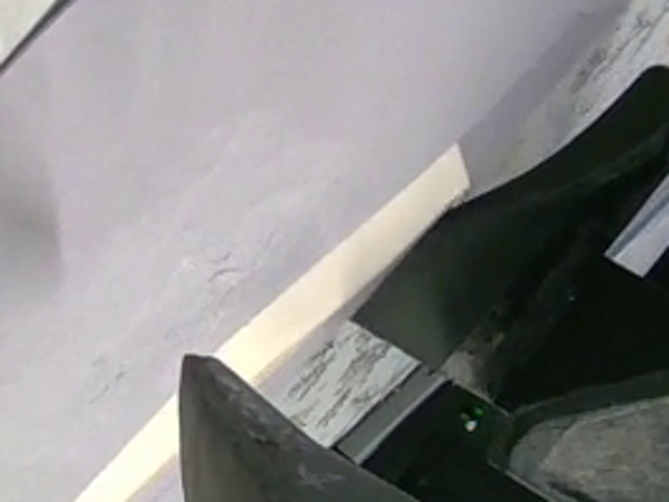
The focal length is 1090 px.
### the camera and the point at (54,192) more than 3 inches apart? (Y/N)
Y

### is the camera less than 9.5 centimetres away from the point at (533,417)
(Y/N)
N

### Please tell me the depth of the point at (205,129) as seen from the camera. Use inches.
7.5 inches

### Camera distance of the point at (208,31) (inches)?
6.6 inches

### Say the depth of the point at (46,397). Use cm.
20.3 centimetres

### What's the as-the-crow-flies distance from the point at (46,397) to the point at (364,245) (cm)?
11.3 centimetres

